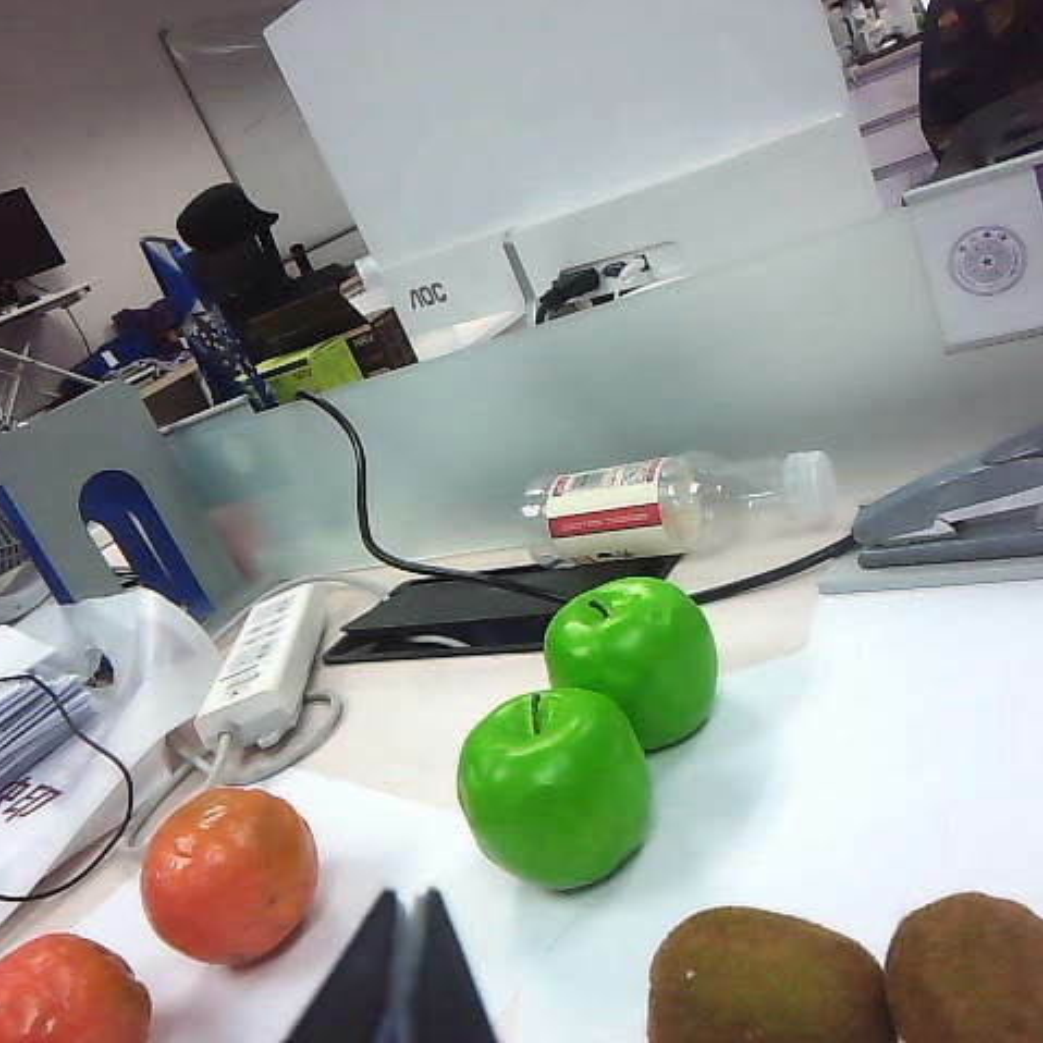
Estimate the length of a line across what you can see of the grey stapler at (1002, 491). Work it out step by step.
Physical size ≈ 5.6 cm
Opposite edges: (999, 444), (1008, 557)
Apparent size = sqrt((1008 - 999)^2 + (557 - 444)^2) = 113 px
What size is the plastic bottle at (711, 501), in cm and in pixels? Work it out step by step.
Physical size ≈ 20.6 cm
Opposite edges: (521, 515), (834, 493)
Apparent size = sqrt((834 - 521)^2 + (515 - 493)^2) = 314 px
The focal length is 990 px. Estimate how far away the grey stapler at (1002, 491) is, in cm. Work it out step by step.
Distance = focal length * physical size / apparent size = 990 * 5.6 / 113 = 49.1 cm
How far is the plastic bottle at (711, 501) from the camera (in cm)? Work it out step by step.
Distance = focal length * physical size / apparent size = 990 * 20.6 / 314 = 64.9 cm
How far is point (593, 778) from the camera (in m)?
0.388
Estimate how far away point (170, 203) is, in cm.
448.5
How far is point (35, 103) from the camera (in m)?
4.071
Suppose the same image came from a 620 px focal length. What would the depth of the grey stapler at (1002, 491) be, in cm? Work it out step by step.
Distance = focal length * physical size / apparent size = 620 * 5.6 / 113 = 30.7 cm
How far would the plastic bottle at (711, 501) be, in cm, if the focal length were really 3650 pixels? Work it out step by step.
Distance = focal length * physical size / apparent size = 3650 * 20.6 / 314 = 239.5 cm
